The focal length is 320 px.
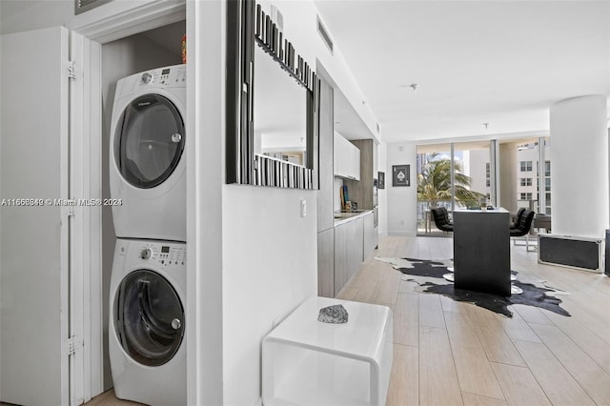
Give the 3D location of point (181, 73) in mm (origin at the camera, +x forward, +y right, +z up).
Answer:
(1627, -626, 655)

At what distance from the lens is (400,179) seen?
9.00m

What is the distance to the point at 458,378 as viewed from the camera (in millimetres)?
1926

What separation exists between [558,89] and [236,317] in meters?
5.48

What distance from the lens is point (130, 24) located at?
1652 millimetres

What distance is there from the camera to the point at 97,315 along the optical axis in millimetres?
1853

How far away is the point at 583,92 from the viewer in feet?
15.4

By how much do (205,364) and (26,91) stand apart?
5.69ft

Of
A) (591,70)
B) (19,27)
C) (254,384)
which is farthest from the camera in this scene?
(591,70)

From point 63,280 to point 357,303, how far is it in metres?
1.68

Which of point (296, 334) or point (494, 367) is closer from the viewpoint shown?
point (296, 334)

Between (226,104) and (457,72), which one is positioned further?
(457,72)

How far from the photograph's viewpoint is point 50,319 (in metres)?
1.70

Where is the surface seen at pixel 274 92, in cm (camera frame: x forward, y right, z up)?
(176, -17, 60)

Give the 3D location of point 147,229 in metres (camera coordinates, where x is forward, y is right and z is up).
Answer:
(1.73, -0.85, -0.14)

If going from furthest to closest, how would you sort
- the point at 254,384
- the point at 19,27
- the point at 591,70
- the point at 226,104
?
the point at 591,70, the point at 19,27, the point at 254,384, the point at 226,104

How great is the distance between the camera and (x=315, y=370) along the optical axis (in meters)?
1.89

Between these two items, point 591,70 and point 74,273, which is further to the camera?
point 591,70

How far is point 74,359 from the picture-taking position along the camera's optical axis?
5.71ft

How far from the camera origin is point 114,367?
1.78 metres

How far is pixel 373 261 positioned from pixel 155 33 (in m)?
4.28

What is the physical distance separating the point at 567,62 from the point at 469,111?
2251 mm

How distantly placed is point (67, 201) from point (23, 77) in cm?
73
